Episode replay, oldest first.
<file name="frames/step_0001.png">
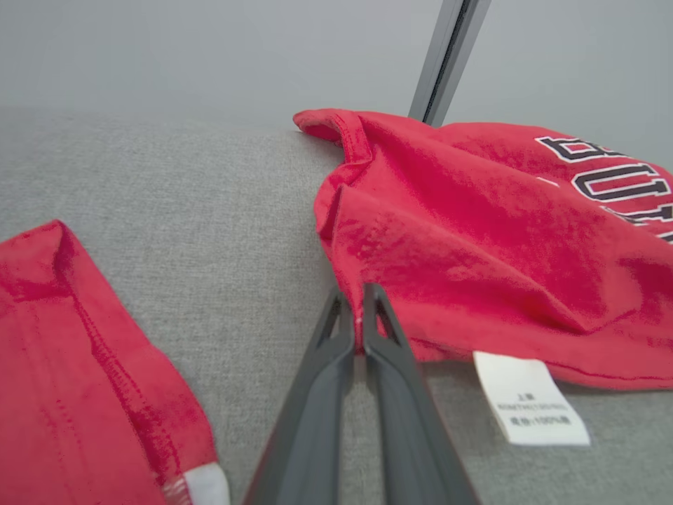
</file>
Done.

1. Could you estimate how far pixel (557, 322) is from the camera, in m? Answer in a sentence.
I'd estimate 0.148m.
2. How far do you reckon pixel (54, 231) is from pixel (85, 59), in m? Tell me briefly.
Estimated: 0.510m.
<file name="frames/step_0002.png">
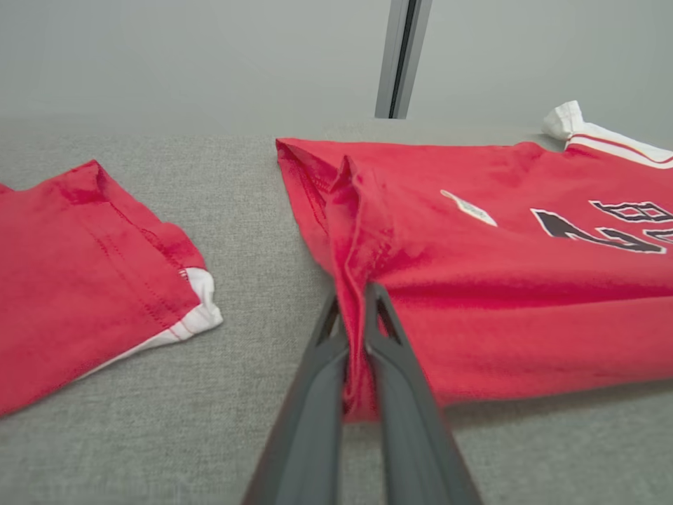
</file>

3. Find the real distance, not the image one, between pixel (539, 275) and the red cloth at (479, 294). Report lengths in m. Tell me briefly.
Roughly 0.028m.
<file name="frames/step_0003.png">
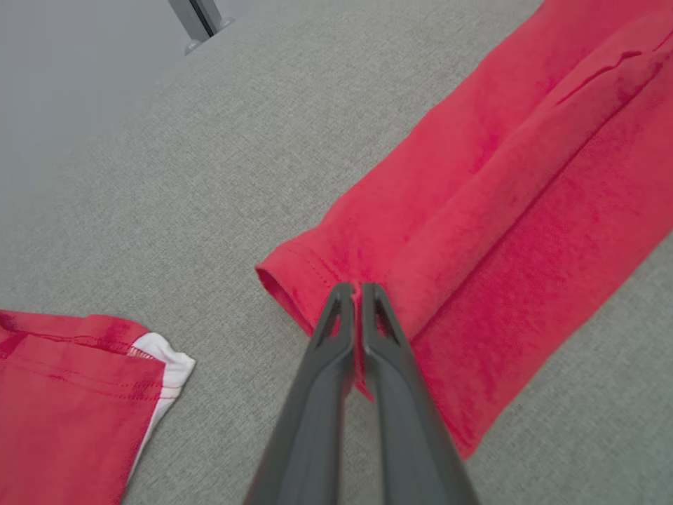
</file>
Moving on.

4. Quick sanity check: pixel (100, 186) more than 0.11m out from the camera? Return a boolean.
True
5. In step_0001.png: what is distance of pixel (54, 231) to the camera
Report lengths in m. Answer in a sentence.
That's 0.146m.
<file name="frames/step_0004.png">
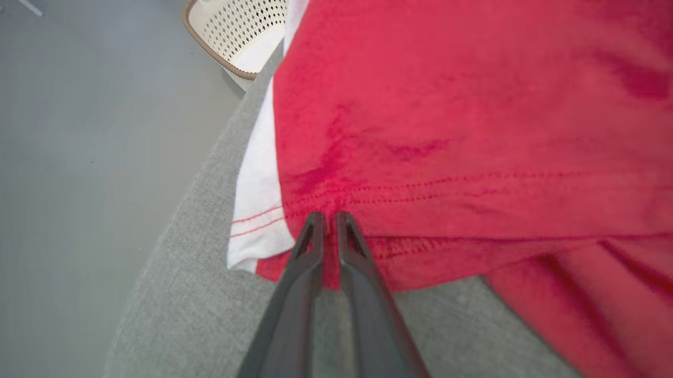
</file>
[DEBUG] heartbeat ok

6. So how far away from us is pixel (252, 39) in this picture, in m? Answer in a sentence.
I'd estimate 0.543m.
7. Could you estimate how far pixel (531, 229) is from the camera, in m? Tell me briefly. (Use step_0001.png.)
Maybe 0.172m.
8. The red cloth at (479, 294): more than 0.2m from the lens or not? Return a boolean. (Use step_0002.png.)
False
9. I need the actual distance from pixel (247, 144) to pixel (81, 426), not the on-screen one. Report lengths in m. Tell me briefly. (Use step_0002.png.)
Around 0.218m.
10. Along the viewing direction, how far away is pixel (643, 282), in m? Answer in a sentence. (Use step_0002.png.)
That's 0.145m.
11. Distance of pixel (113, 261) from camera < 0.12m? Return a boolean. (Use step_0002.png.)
False
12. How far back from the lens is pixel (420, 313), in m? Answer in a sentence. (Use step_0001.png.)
The depth is 0.139m.
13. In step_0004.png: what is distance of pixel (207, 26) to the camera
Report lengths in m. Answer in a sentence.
It's about 0.486m away.
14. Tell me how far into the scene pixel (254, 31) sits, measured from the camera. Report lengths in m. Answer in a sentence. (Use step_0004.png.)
It's roughly 0.539m from the lens.
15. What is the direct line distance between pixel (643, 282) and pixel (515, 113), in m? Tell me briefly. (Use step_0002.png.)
Straight line: 0.674m.
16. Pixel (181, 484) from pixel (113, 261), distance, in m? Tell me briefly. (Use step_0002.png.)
approx 0.097m
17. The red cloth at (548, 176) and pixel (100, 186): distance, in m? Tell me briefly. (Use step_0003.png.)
Just about 0.285m.
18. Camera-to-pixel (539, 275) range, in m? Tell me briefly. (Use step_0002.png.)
Close to 0.141m.
